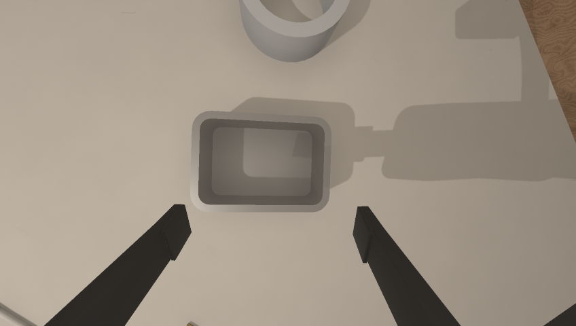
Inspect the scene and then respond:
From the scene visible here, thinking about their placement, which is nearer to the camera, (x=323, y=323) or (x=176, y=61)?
(x=176, y=61)

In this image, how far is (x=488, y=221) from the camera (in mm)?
264

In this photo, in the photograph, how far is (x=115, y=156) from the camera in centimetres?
21.2

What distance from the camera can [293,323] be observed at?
0.237 metres

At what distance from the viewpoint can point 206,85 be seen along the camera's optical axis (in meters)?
0.222

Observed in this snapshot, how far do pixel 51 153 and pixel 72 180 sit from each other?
3.2cm

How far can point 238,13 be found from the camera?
22.4cm

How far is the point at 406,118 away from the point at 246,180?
0.643 feet

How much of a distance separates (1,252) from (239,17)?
32.3 cm

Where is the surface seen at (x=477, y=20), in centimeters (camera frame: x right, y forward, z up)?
(22.8, 25.8, 17.2)

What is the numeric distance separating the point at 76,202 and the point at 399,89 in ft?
1.173

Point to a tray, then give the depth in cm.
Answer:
(259, 162), 22.6 cm

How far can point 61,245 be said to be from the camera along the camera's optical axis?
0.682 feet

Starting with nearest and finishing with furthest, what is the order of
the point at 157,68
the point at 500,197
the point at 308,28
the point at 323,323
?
1. the point at 308,28
2. the point at 157,68
3. the point at 323,323
4. the point at 500,197

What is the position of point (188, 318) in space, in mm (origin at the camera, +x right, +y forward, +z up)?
(-104, 224, -162)

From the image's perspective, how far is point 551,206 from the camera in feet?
0.903

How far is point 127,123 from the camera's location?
213mm

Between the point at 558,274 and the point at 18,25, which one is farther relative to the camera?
the point at 558,274
